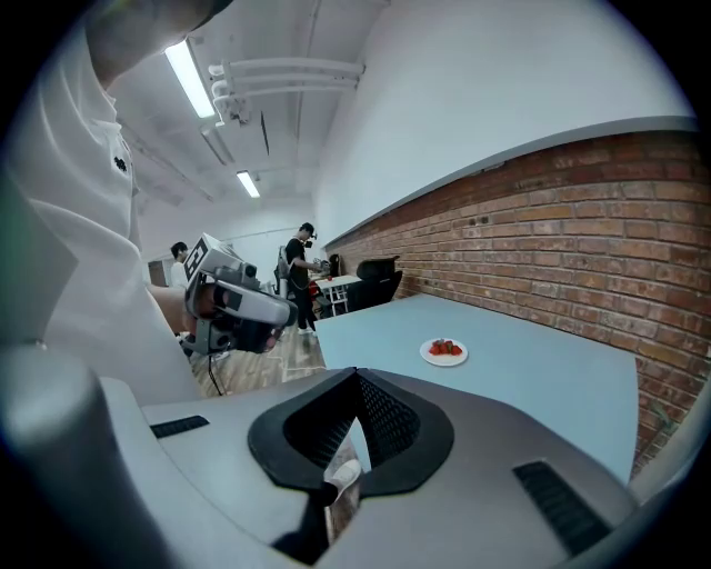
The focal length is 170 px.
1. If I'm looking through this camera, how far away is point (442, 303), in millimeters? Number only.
902
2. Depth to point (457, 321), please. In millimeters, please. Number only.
671
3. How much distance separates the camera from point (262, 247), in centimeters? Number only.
413
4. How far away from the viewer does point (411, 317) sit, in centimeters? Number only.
81
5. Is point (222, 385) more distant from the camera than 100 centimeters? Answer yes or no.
Yes.
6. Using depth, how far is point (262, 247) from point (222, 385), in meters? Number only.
3.66
